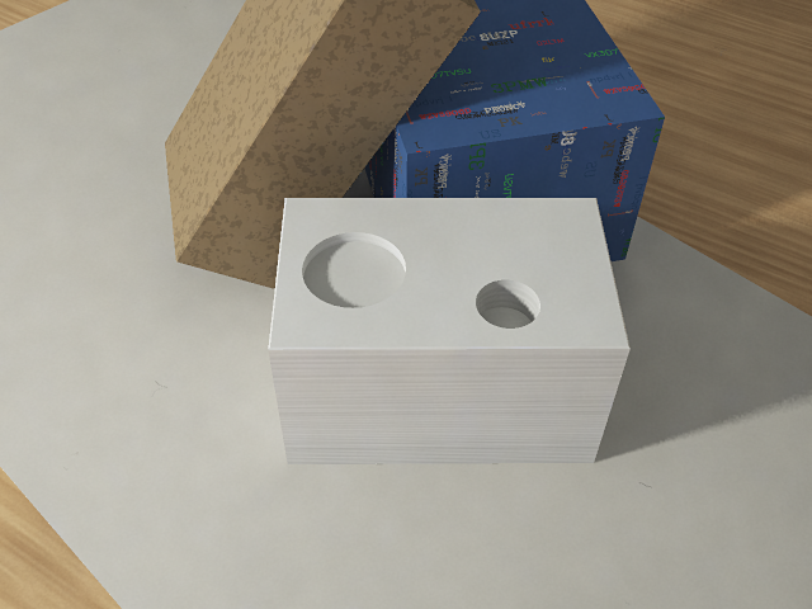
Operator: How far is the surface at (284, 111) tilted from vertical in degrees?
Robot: 0
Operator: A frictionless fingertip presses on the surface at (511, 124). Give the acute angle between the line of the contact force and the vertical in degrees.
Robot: 0
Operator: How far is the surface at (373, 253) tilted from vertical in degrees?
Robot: 90
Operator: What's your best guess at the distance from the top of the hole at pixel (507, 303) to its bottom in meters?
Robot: 0.01
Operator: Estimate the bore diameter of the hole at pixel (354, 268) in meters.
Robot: 0.03
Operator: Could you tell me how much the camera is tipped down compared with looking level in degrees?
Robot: 49
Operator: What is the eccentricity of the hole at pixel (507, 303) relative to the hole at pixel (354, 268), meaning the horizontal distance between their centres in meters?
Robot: 0.04
